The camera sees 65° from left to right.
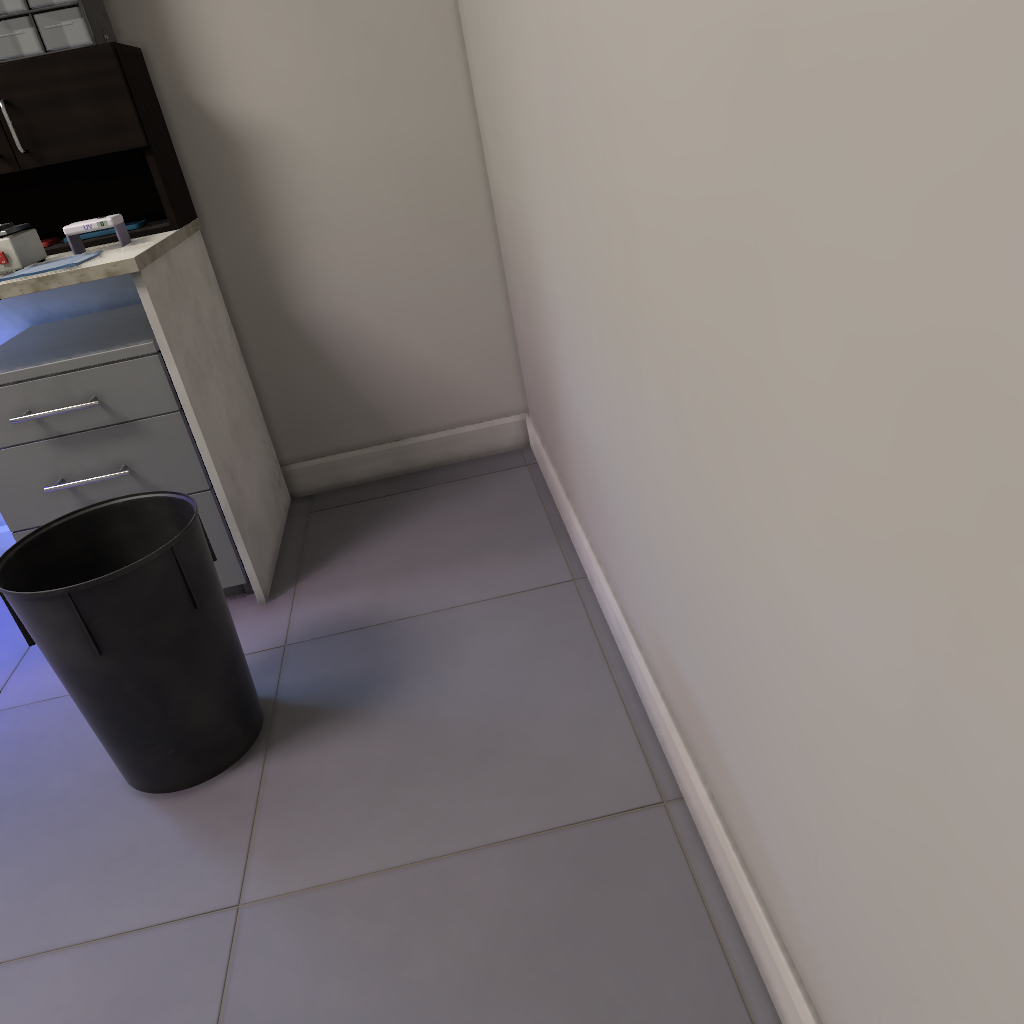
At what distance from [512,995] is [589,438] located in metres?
0.805

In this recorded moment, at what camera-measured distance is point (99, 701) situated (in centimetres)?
122.0

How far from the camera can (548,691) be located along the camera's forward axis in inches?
54.48

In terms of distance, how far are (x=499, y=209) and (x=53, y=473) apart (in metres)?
1.129

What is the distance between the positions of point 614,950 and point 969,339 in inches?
34.04

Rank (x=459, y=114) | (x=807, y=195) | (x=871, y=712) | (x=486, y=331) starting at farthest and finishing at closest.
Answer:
(x=486, y=331) > (x=459, y=114) > (x=871, y=712) > (x=807, y=195)

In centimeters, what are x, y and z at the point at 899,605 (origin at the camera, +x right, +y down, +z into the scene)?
(21.2, 5.1, 44.2)

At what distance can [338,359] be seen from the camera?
7.001ft

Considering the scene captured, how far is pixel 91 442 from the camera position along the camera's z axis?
1.620m

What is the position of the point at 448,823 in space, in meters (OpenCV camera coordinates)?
(-0.092, 0.450, 1.171)

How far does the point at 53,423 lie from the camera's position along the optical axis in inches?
62.69

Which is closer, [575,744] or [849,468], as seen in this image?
[849,468]

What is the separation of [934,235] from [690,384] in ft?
1.268

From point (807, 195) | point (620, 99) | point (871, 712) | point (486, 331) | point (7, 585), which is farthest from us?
point (486, 331)

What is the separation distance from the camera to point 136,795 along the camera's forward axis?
1.334 meters

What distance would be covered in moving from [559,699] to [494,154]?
3.849ft

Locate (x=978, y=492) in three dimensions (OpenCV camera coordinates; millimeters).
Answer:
(203, -8, 352)

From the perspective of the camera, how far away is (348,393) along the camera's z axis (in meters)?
2.178

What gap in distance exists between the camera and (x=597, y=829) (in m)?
1.118

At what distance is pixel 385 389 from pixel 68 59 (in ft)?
3.194

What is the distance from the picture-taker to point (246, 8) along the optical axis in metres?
1.765

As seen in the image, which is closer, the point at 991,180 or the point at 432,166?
the point at 991,180

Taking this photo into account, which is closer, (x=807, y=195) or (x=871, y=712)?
(x=807, y=195)
